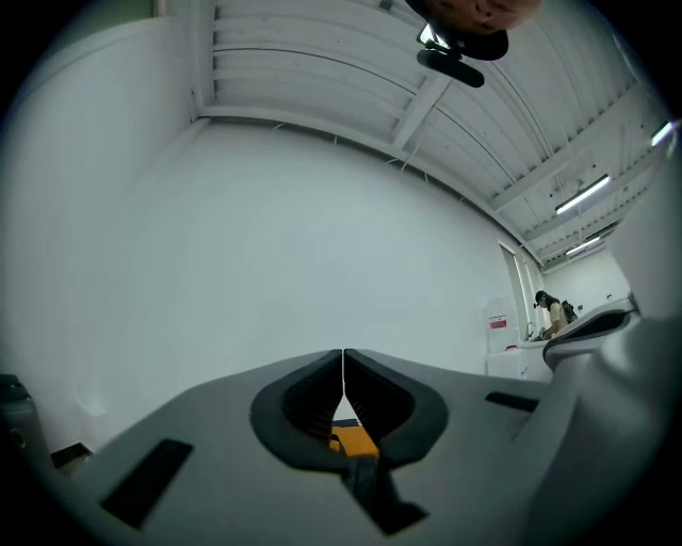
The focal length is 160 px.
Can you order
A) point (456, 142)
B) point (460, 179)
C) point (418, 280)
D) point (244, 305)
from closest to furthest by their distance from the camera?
point (244, 305) → point (418, 280) → point (456, 142) → point (460, 179)

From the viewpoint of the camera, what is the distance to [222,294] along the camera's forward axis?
605mm

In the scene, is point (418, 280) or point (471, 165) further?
point (471, 165)

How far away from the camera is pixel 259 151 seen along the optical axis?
966 mm

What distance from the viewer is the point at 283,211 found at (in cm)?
85.2

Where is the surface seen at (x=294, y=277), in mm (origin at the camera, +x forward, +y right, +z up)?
(745, -225, -29)

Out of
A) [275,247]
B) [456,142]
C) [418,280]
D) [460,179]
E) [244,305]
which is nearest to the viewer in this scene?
[244,305]

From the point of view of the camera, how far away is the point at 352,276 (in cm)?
84.7

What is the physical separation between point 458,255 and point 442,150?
1.166m

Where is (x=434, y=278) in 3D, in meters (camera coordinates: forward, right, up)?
(1.053, 0.656, -0.052)

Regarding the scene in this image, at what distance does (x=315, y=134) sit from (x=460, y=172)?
173.1 cm

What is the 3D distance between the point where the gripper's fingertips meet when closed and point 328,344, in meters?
0.643

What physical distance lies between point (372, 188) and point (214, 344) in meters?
1.395

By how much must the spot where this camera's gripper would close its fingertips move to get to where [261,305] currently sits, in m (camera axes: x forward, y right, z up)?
(0.541, -0.358, -0.095)

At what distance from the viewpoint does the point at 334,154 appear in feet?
3.960

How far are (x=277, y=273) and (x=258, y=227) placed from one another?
0.277 meters

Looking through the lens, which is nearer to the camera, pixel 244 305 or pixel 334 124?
pixel 244 305

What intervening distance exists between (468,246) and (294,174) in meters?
1.721

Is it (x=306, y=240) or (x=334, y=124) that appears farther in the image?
(x=334, y=124)

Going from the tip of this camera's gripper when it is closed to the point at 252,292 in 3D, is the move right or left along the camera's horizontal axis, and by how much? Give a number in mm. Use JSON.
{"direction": "left", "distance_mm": 406}

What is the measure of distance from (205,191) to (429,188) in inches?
79.69

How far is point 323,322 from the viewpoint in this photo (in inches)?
28.13

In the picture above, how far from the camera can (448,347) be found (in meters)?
0.894

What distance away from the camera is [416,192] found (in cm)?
139.9

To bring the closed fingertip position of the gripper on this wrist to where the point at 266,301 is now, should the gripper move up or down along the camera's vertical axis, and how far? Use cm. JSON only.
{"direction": "down", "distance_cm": 7.8}

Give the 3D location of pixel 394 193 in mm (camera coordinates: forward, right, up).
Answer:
(1261, 451, 669)

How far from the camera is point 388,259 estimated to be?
97.1 cm
